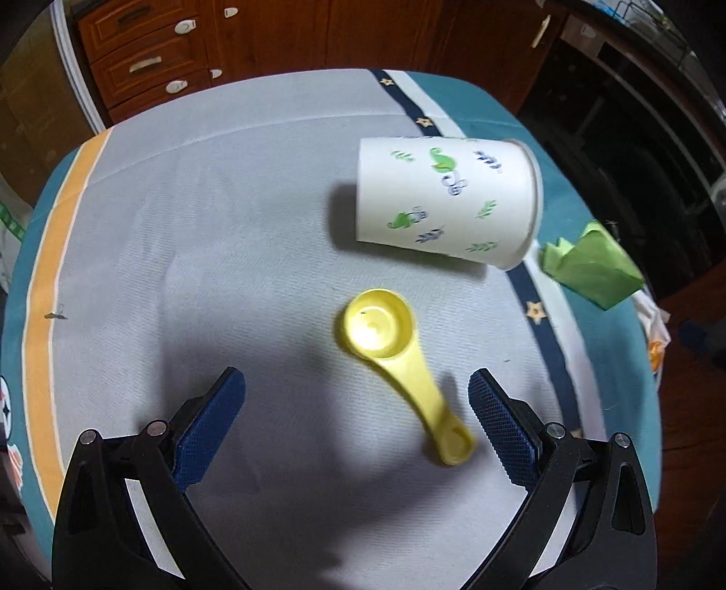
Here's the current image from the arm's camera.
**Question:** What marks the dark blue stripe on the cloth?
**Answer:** Small stars

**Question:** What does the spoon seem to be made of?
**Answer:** Plastic

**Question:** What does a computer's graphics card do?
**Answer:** It processes and renders images for display on a screen.

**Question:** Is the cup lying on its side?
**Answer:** Yes, it is

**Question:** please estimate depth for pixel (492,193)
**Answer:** approximately 10.3cm

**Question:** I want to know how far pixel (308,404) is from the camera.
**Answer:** approximately 11.7cm

